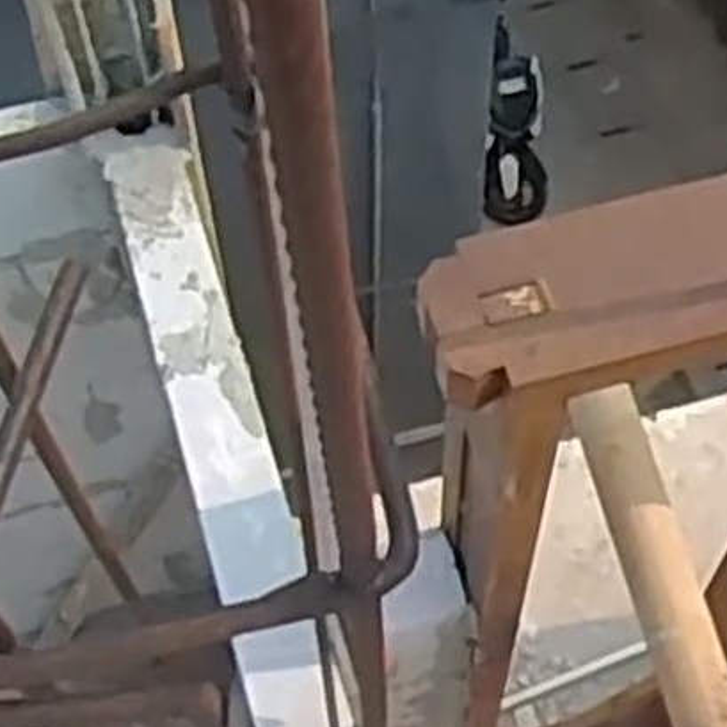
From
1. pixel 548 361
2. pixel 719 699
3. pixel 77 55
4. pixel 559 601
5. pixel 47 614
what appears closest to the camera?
pixel 548 361

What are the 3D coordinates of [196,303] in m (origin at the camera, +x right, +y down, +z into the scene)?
(-0.199, -0.073, 1.542)

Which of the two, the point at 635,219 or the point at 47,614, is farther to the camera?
the point at 47,614

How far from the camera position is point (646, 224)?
3.247 feet

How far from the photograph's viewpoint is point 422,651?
1.421 metres

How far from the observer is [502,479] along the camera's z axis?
1.061 meters

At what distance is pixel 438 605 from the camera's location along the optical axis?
53.69 inches

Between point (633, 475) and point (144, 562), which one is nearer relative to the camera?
point (633, 475)

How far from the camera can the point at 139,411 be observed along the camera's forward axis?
7.303 ft

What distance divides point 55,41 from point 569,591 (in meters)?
1.802

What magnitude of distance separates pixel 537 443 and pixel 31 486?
145.4 centimetres

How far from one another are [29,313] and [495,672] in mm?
880

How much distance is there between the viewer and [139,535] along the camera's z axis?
2.573 m

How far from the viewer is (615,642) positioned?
2795 mm

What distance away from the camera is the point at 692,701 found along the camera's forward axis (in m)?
1.226

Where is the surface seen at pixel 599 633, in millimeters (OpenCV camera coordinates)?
(514, 585, 2799)

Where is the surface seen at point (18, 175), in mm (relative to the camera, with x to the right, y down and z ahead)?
(-465, -255, 1741)

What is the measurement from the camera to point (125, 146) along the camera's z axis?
1633mm

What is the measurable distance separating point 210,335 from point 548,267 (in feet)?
2.078

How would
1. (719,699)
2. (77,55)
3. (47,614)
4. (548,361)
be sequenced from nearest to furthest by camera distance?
(548,361)
(719,699)
(77,55)
(47,614)

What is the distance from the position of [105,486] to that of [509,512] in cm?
139.2

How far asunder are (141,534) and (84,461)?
0.350 metres

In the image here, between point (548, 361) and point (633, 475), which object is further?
point (633, 475)
